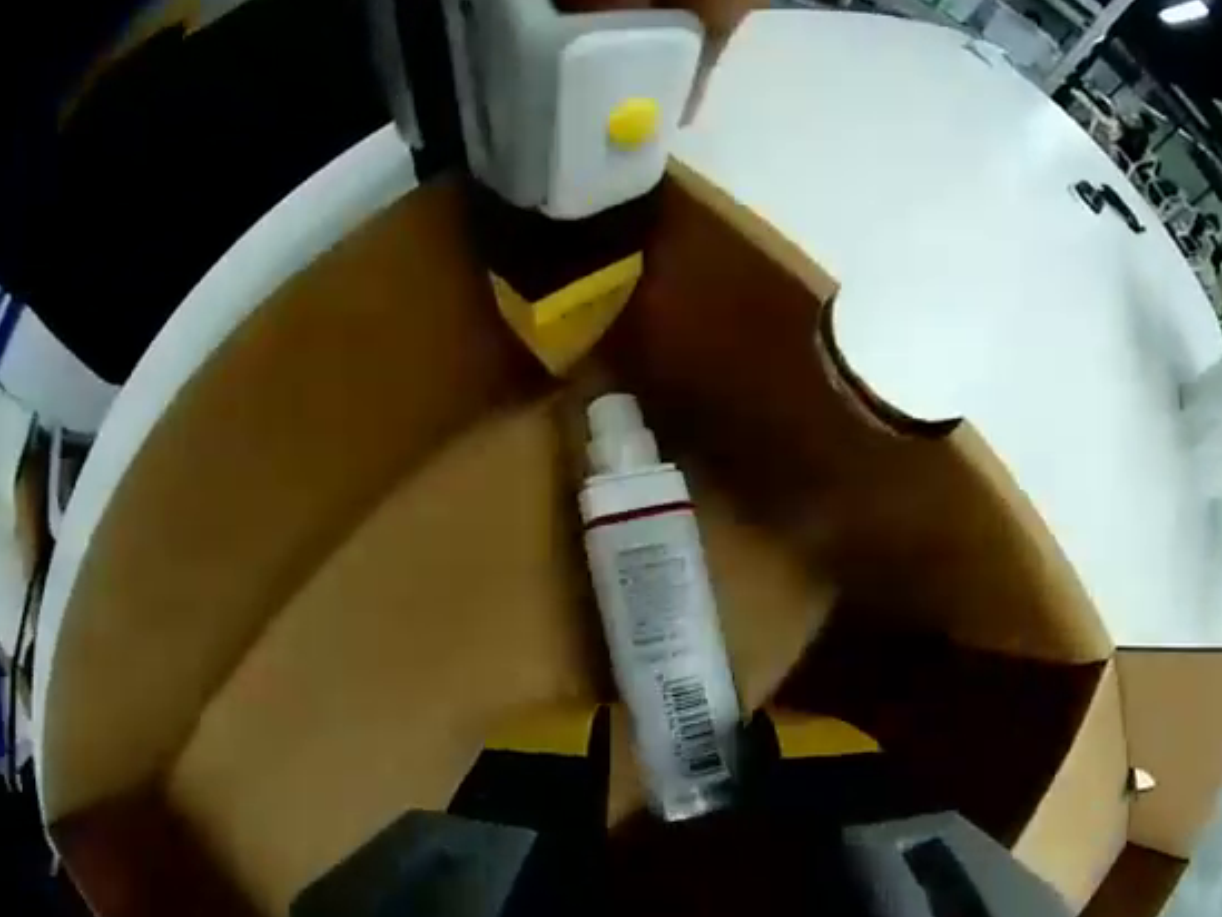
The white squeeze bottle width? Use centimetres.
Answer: 2.9
